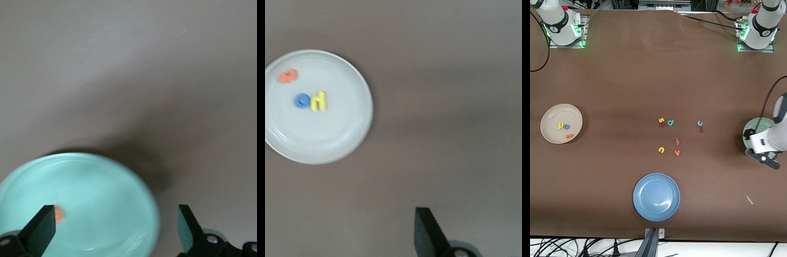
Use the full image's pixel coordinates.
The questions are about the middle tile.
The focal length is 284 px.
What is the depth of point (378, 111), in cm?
50.4
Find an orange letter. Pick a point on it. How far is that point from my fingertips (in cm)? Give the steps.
Where the fingertips would meet: at (334, 213), depth ≈ 16.4 cm
Orange letter: at (287, 75), depth ≈ 46.7 cm
Forward = object depth - fingertip depth = 46.7 - 16.4 = 30.3 cm
Right of the fingertips ≈ -9.8 cm
Down from the fingertips ≈ -11.8 cm
Straight-line distance = √(forward² + right² + down²) = √(30.3² + (-9.8)² + (-11.8)²) = 34.0 cm
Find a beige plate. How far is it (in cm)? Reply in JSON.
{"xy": [337, 135], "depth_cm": 51.1}
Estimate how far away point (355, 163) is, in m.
0.534
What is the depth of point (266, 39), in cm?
45.8
